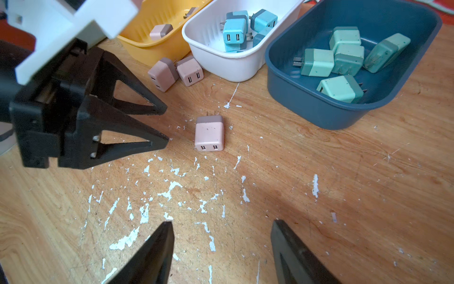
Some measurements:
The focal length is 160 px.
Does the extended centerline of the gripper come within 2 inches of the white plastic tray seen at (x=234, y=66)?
nope

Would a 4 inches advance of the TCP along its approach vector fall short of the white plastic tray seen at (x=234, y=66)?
yep

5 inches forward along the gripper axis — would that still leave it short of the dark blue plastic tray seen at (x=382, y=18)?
yep

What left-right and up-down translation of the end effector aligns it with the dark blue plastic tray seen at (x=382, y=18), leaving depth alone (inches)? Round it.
right: 11 / up: 5

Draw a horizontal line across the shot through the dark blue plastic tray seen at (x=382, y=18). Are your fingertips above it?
nope

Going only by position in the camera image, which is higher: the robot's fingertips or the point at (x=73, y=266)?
the robot's fingertips

